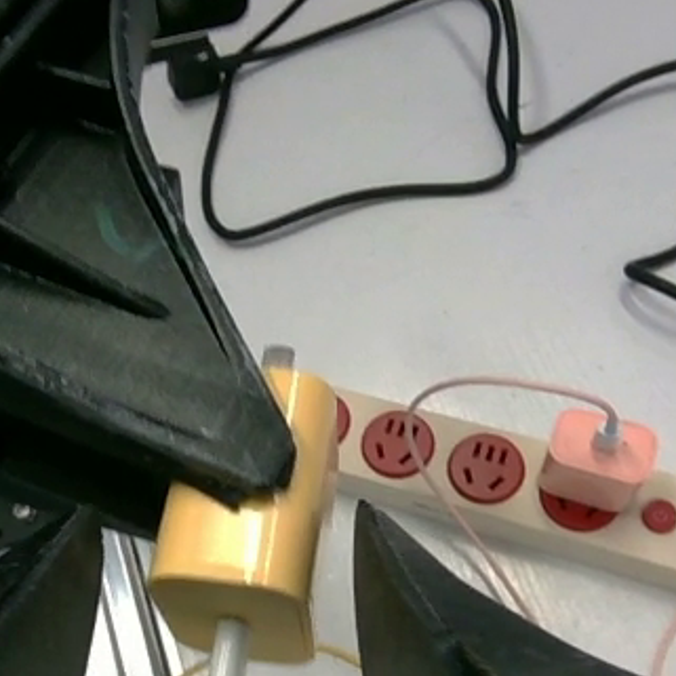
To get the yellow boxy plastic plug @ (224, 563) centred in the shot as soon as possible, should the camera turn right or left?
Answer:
left
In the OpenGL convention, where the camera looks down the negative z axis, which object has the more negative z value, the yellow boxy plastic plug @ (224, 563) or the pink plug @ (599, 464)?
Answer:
the pink plug
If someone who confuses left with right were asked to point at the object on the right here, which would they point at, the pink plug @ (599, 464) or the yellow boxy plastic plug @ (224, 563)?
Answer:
the yellow boxy plastic plug
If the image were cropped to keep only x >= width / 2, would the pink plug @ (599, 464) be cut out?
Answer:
no
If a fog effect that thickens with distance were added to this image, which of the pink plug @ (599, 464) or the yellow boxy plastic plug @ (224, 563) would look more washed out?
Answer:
the pink plug
